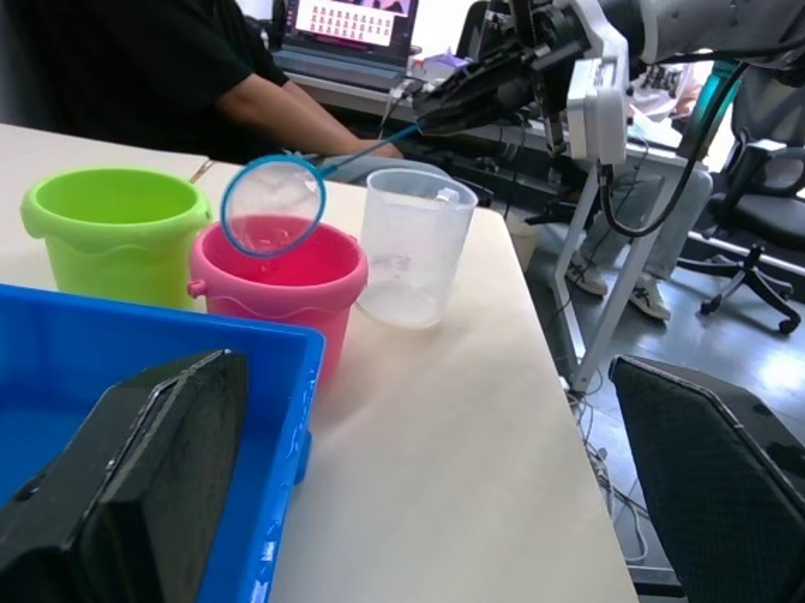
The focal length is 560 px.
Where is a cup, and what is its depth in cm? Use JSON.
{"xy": [418, 218], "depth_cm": 39.2}
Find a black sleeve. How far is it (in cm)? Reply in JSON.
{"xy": [167, 38], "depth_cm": 86.8}
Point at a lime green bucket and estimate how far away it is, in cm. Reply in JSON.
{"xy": [108, 254], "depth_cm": 33.5}
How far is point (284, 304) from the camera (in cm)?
30.8
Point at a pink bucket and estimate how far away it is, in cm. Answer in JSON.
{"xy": [301, 290], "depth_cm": 30.8}
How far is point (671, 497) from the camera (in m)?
0.08
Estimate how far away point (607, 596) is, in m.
0.27
